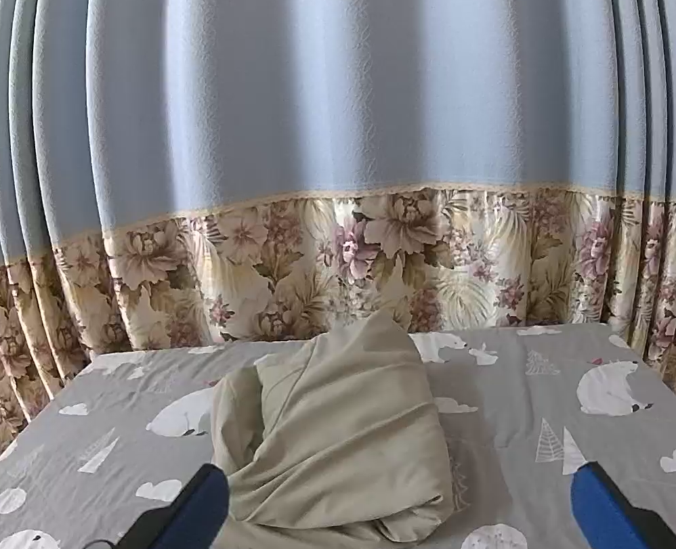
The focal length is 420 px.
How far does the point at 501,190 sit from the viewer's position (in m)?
0.640

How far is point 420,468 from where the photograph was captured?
0.304m

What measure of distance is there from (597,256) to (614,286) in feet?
0.279

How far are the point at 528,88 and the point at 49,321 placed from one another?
1.033 m

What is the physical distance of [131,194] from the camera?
73.2cm

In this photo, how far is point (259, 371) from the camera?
17.74 inches

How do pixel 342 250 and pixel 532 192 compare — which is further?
pixel 342 250

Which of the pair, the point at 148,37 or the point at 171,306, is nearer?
the point at 148,37

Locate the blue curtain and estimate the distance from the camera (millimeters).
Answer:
(364, 68), 632 millimeters

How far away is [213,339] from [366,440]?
0.520 metres

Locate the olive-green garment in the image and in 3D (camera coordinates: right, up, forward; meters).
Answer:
(336, 440), at (-0.003, -0.141, 0.339)

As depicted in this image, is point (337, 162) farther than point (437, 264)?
No

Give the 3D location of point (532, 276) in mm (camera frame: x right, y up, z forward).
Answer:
(387, 5, 773)

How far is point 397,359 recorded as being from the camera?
432 millimetres

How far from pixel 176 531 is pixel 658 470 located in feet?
1.498

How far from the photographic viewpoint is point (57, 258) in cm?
73.7

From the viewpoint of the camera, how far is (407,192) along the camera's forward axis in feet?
2.379

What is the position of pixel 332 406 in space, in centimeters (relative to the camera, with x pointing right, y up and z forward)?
(-0.7, -12.2, 37.5)

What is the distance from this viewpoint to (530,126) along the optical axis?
612mm
